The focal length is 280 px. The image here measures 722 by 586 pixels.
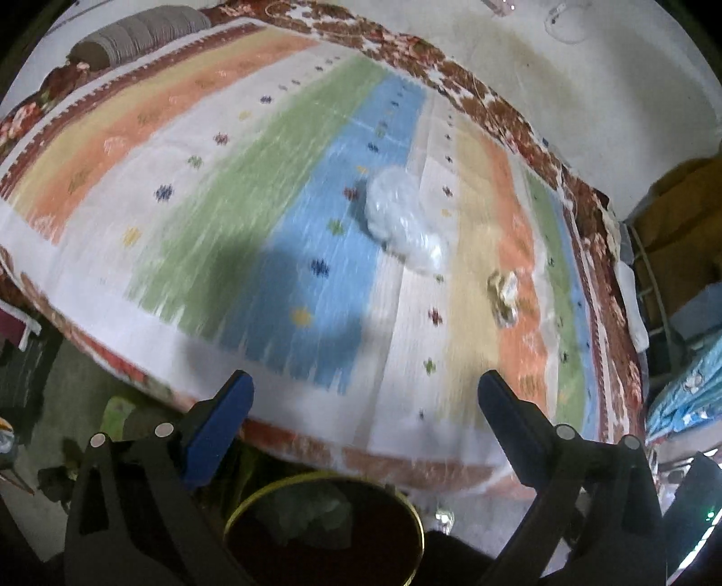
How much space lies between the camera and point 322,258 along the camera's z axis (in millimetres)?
280

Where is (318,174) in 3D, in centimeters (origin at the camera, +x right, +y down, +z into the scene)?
(-5.9, -15.7, 32.4)

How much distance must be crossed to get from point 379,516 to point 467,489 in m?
0.145

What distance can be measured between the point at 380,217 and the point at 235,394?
22.6 centimetres

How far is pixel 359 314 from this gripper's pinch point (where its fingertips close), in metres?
0.143

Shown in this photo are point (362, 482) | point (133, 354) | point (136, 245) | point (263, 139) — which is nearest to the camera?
point (133, 354)

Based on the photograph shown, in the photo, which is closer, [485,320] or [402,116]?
[485,320]

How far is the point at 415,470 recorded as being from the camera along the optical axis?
0.247 meters

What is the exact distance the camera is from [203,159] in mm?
256

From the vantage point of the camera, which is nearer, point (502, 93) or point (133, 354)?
point (133, 354)

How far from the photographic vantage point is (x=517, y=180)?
0.651 m

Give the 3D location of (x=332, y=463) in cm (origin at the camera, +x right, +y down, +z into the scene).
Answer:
(-3.1, 15.9, 23.2)

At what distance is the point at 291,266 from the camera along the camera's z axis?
0.853 feet

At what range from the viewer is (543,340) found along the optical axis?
1.315ft

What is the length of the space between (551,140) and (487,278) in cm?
103.9

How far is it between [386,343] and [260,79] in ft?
1.636

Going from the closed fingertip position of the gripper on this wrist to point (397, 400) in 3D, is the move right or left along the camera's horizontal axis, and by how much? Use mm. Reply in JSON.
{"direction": "right", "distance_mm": 31}

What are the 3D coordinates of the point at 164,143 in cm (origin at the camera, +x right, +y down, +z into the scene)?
(-24.9, -19.3, 23.6)

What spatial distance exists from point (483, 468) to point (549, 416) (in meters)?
0.163

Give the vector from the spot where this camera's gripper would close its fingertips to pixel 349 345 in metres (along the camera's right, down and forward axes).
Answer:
(-0.014, 0.009, 0.124)

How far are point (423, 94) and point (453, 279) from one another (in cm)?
59.6

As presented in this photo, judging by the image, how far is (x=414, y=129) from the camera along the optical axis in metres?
0.482

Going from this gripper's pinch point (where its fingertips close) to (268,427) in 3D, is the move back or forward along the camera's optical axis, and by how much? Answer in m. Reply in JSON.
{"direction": "forward", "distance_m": 0.076}

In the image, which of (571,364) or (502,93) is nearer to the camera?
(571,364)

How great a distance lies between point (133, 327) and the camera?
6.89 inches

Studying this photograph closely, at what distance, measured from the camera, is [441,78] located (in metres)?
0.727

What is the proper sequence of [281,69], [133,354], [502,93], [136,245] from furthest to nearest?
[502,93] > [281,69] > [136,245] > [133,354]
